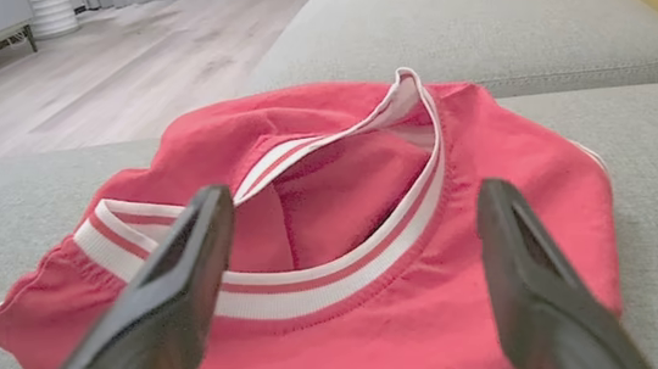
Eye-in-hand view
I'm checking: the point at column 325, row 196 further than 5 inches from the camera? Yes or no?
yes
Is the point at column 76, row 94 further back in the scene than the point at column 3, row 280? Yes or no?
yes
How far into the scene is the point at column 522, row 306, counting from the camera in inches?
Approximately 3.4 inches.
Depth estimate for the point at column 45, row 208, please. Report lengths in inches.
That's 17.1 inches.
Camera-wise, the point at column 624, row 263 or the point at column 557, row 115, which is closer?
The point at column 624, row 263 is in front.
